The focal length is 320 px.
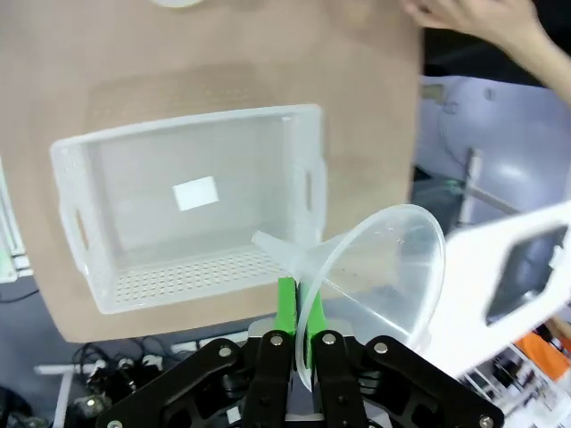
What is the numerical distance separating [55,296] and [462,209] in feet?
6.40

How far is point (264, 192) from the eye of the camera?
17.02 inches

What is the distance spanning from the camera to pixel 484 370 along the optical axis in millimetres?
3212

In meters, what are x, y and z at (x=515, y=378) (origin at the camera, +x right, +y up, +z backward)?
(2.915, -2.043, -3.019)

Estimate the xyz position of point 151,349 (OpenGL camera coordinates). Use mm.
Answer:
(-731, -713, -1550)

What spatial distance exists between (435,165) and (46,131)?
170.6 centimetres

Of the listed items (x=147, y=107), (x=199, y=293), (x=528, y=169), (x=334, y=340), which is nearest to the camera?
(x=334, y=340)

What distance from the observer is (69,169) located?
298 mm

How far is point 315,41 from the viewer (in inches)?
14.49

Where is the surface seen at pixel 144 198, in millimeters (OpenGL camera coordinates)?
(-179, 25, -383)

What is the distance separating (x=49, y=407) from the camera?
148.4cm

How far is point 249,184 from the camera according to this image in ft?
1.38

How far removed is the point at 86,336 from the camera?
426 millimetres

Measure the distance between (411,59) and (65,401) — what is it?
1956 millimetres

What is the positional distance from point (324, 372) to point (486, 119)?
2.01 meters

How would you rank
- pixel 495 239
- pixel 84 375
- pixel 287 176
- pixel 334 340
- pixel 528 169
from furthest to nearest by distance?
pixel 528 169 > pixel 84 375 > pixel 495 239 > pixel 287 176 > pixel 334 340

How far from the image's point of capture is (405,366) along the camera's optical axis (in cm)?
9.0

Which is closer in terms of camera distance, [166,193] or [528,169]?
[166,193]

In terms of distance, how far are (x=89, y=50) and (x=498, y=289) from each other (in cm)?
101.2

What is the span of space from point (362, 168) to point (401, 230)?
0.32 meters

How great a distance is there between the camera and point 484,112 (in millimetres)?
1574

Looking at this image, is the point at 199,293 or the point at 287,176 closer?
the point at 199,293
